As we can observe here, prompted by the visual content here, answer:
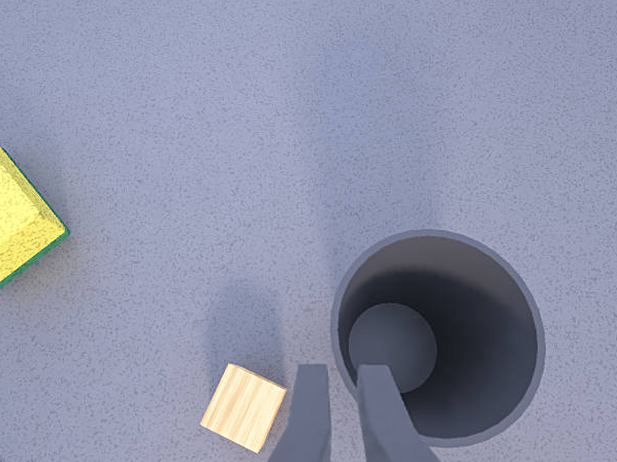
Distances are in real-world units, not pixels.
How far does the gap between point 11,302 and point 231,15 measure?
253 millimetres

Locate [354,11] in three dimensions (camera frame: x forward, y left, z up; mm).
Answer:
(342, -35, 169)

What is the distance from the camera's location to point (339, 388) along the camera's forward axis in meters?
0.256

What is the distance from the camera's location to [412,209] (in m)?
0.291

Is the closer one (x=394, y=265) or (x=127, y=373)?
(x=394, y=265)

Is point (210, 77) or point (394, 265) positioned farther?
point (210, 77)

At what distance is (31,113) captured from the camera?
31.3 cm

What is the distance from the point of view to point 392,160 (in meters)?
0.302

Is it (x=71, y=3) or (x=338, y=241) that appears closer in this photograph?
(x=338, y=241)

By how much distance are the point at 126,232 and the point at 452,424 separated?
219 mm

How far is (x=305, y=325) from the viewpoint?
26.7 cm

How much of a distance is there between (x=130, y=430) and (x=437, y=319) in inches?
7.21

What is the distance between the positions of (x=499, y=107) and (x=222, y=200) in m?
0.204

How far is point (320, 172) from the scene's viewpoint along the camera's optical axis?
29.9cm

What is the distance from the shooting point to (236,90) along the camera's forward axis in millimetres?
320

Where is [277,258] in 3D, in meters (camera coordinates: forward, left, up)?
(0.280, 0.020, -0.017)

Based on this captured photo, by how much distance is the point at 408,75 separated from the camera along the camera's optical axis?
323 millimetres
